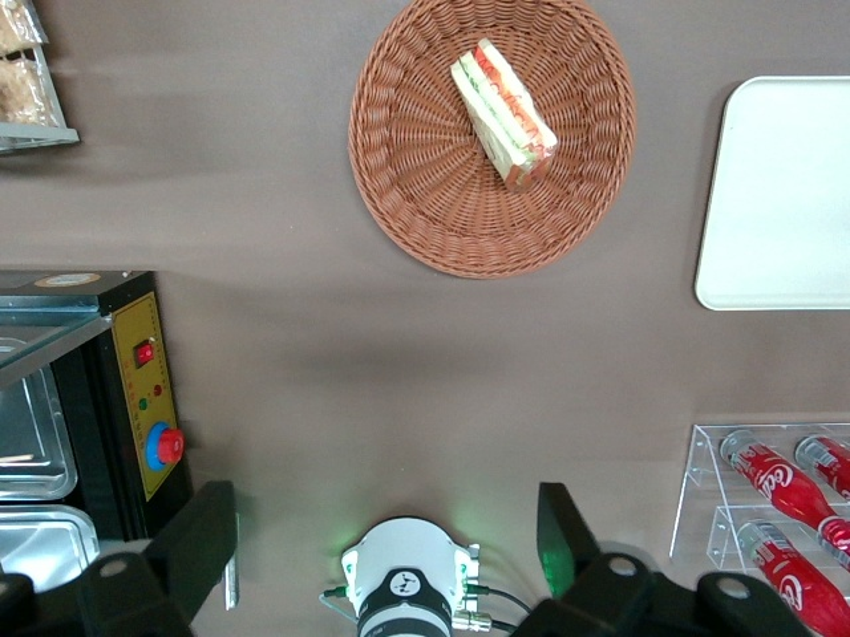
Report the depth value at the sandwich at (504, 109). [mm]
481 mm

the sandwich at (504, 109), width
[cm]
6.0 cm

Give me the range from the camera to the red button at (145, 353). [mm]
593 mm

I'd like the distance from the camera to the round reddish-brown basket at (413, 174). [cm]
58.0 cm

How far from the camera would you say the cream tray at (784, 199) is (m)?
0.607 m

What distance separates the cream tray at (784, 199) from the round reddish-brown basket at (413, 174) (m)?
0.440 m

